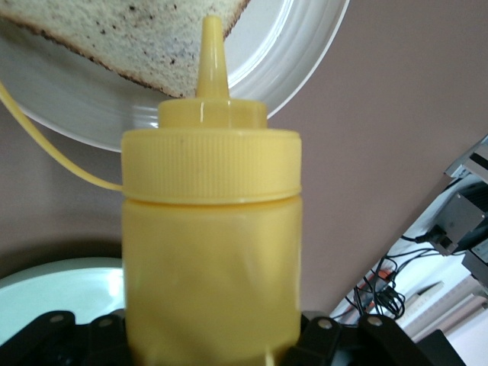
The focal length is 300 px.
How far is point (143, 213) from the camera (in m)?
0.08
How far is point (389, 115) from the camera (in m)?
0.30
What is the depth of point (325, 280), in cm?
52.1
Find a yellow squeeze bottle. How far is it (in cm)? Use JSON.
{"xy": [212, 209], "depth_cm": 7.4}
